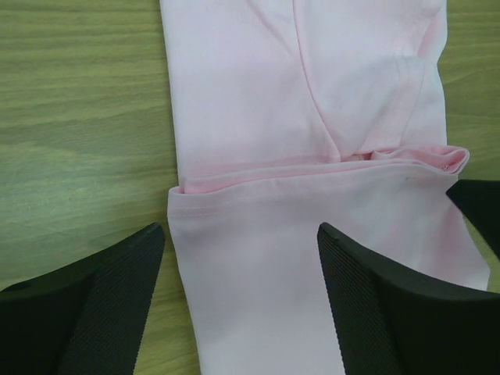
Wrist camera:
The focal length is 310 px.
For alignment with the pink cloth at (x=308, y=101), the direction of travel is right.
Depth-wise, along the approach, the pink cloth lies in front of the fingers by 4.6 in.
